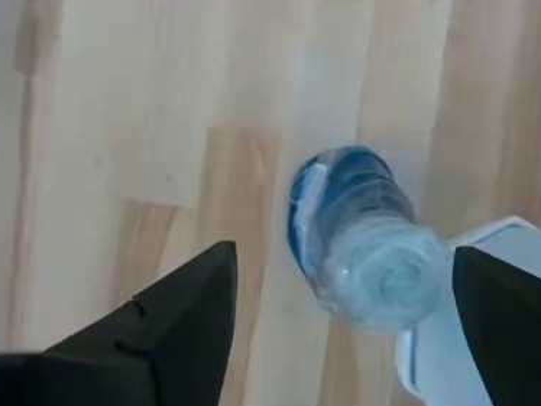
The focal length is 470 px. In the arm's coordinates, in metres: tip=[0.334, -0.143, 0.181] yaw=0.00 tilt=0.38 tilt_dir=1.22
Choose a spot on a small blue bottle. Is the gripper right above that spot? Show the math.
Small blue bottle: at (352, 240)
Where the gripper would land: (340, 256)
Offset right in the picture ≈ 0.004 m
Offset up in the picture ≈ 0.003 m
Picture right, in the arm's axes = (cos(yaw), sin(yaw)) = (cos(0.00), sin(0.00)) = (1.000, 0.000)
Picture up, in the arm's axes = (-sin(yaw), cos(yaw)) = (0.000, 1.000)
Move = offset right * picture right + offset up * picture up = 0.004 * (1.000, 0.000) + 0.003 * (0.000, 1.000) = (0.004, 0.003) m
Target = tip + move = (0.334, -0.143) + (0.004, 0.003) = (0.338, -0.140) m
Length of the move = sqrt(0.004^2 + 0.003^2) = 0.005 m
Lined up (within 0.02 m)? 0.005 < 0.02, so yes
